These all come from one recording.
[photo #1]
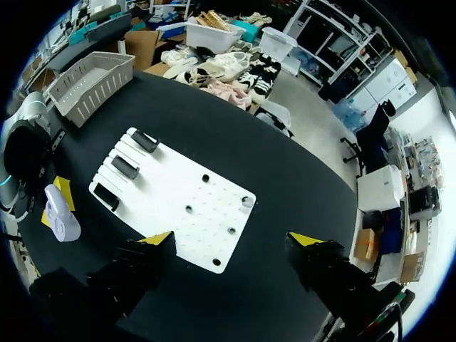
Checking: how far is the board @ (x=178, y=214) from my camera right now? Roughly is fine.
Maybe 23 centimeters.
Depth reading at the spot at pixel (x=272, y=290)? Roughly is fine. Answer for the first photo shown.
Close to 23 centimeters.
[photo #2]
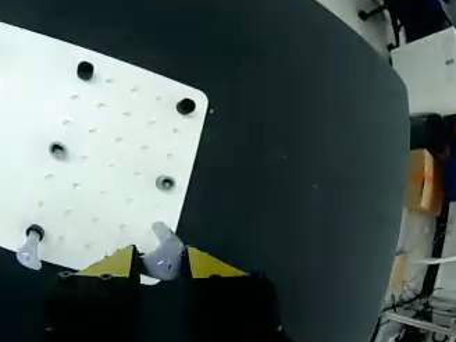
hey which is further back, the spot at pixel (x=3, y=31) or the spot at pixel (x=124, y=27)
The spot at pixel (x=124, y=27), it's more distant.
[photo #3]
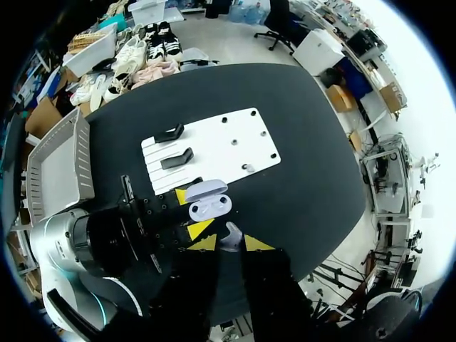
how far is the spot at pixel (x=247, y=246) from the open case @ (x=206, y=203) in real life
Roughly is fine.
Roughly 8 centimeters in a straight line.
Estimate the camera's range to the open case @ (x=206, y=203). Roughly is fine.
I'd say 17 centimeters.
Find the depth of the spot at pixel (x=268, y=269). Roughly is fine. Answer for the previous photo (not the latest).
Its depth is about 27 centimeters.
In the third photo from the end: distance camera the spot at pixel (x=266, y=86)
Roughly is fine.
That's 69 centimeters.
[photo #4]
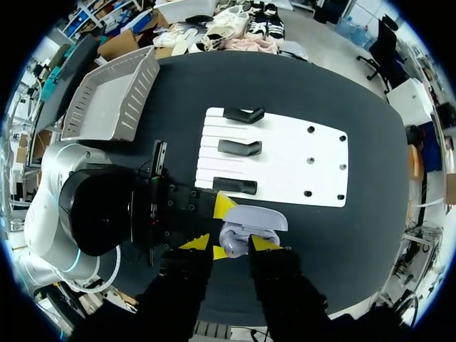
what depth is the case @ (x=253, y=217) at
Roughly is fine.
10 centimeters.
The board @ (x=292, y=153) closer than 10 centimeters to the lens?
No
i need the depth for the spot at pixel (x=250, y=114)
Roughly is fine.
About 24 centimeters.
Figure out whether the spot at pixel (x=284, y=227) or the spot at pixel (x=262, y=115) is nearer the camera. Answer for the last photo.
The spot at pixel (x=284, y=227), it seems.
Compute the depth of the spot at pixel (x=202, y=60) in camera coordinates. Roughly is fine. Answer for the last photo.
About 28 centimeters.
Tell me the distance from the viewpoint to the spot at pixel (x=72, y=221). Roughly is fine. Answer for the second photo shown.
18 centimeters or so.
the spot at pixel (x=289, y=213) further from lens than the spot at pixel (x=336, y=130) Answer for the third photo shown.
No
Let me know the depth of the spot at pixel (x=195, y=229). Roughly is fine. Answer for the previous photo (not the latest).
Its depth is about 17 centimeters.
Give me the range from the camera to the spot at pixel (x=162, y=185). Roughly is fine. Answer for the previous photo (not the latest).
It's 29 centimeters away.
